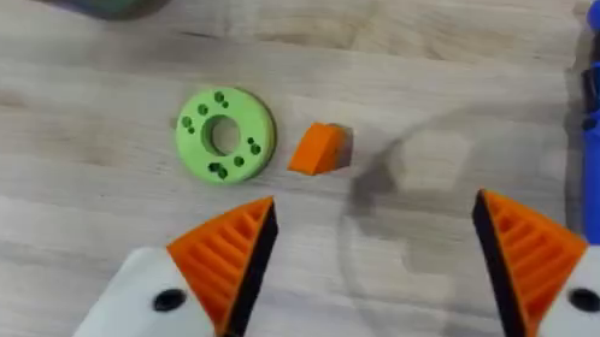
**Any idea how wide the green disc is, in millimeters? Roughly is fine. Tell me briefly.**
92 mm, roughly.

